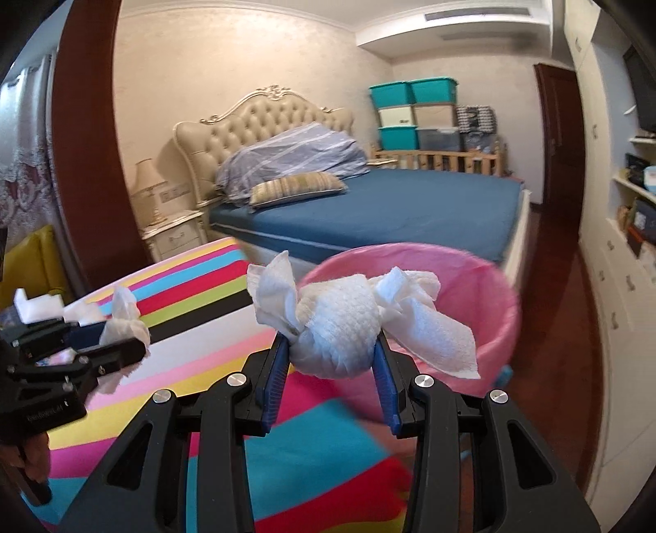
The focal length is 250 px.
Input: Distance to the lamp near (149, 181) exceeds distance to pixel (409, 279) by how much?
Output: around 1.25 m
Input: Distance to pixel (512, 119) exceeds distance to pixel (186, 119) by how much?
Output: around 0.76 m
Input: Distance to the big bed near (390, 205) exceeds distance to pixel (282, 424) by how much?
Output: around 0.89 m
